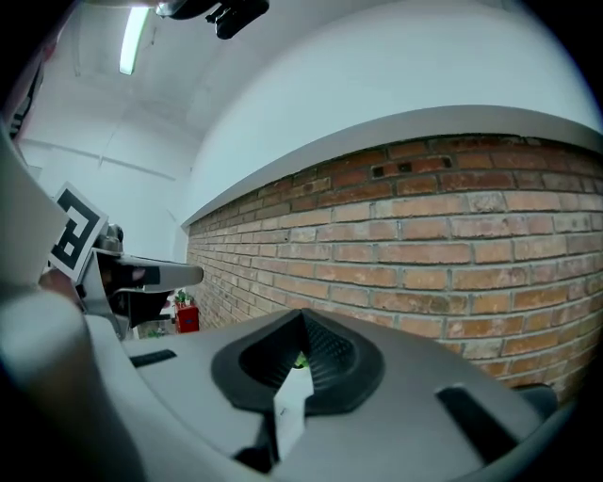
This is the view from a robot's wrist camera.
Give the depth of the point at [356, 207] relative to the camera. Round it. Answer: roughly 39 cm
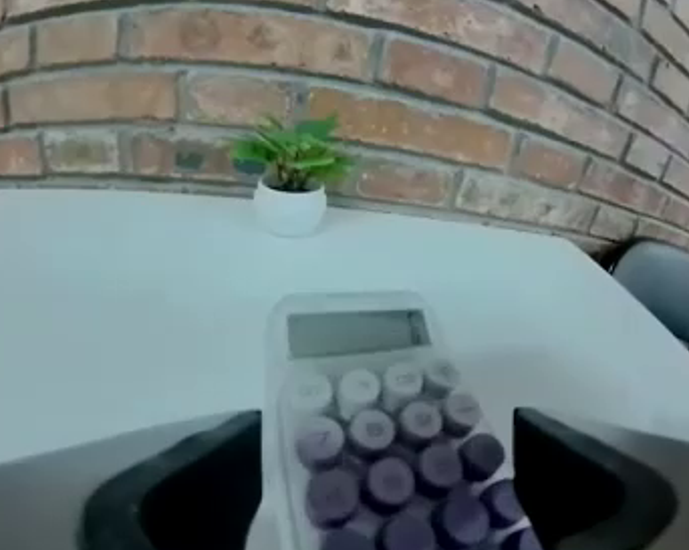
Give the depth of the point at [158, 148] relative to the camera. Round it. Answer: roughly 28 cm
